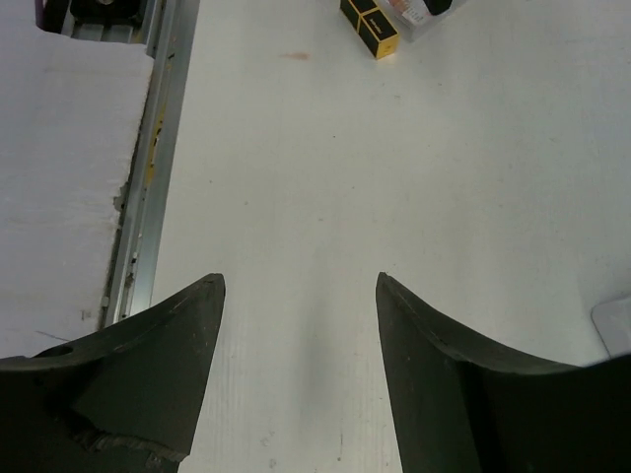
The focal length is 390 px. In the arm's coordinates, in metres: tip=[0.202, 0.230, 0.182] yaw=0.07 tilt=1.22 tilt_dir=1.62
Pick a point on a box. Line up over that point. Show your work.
Box: at (373, 27)
Where the gripper would land: (298, 330)
Gap right in the picture ≈ 0.066 m
Gap up in the picture ≈ 0.279 m
Picture right, in the arm's axes = (cos(yaw), sin(yaw)) = (cos(0.07), sin(0.07)) = (0.998, 0.070)
Picture up, in the arm's axes = (-sin(yaw), cos(yaw)) = (-0.070, 0.998)
Move = gap right × picture right + gap up × picture up = 0.066 × (0.998, 0.070) + 0.279 × (-0.070, 0.998) = (0.046, 0.283) m
Target = tip + move = (0.202, 0.230) + (0.046, 0.283) = (0.248, 0.513) m
Distance to move = √(0.046² + 0.283²) = 0.287 m
Lined up before the move (within 0.02 m)? 0.287 ≥ 0.02, so no
